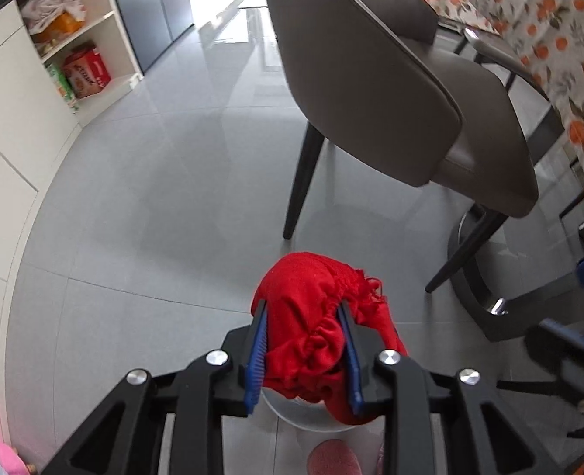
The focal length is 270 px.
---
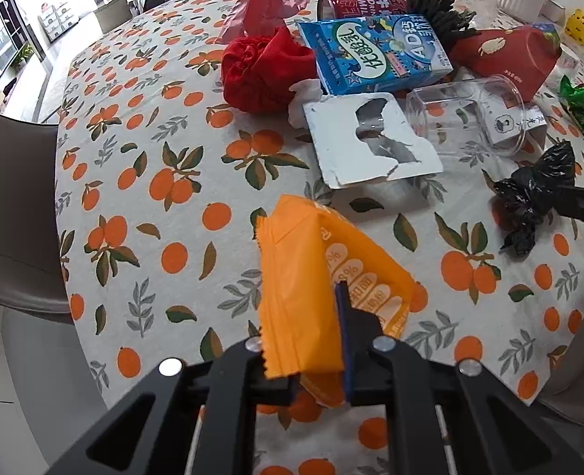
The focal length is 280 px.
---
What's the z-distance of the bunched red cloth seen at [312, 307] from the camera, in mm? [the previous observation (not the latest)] I'd say 97 mm.
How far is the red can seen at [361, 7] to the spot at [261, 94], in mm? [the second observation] Roughly 147 mm in a straight line.
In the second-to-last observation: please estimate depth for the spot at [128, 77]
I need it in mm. Close to 1112 mm.
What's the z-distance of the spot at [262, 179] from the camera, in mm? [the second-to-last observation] About 833 mm from the camera.
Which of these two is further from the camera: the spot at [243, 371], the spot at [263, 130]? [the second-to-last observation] the spot at [263, 130]
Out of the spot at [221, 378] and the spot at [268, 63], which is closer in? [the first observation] It's the spot at [221, 378].
